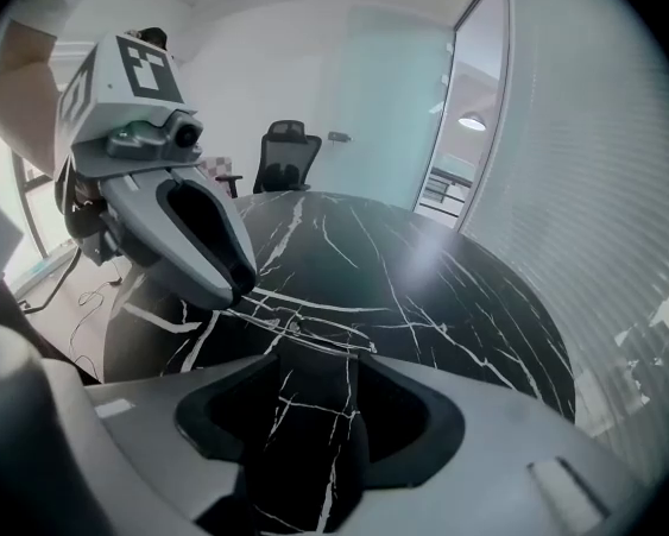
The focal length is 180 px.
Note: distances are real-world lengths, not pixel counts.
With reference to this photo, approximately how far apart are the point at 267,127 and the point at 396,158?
1.245 metres

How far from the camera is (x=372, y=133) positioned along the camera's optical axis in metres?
1.329

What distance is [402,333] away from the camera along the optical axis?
0.170 m

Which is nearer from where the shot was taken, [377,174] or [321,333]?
[321,333]

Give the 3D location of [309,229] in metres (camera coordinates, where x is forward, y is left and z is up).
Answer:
(0.330, 0.046, 0.072)

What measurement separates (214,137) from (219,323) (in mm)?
2384

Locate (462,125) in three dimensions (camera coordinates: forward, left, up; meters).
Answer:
(1.759, -1.751, 1.896)

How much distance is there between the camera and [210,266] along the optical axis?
0.295 ft

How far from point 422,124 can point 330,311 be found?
1800mm

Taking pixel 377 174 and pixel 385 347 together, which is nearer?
pixel 385 347

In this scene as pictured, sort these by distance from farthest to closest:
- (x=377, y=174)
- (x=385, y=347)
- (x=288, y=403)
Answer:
(x=377, y=174) → (x=385, y=347) → (x=288, y=403)

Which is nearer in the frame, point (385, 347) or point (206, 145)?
point (385, 347)

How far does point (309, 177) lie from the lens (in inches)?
63.44

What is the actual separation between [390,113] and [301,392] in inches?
72.41

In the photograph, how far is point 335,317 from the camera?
17.3 cm

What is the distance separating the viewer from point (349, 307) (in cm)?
18.8

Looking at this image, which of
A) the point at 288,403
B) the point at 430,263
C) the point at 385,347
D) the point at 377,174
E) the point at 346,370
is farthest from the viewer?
the point at 377,174

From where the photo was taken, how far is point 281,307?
0.170 metres

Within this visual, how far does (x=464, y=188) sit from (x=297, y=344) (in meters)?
2.323

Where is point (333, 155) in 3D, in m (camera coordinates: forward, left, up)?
(1.472, -0.001, 1.022)

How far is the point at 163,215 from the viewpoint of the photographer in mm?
71

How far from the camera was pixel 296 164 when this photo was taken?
4.294 ft

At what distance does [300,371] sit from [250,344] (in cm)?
4.7
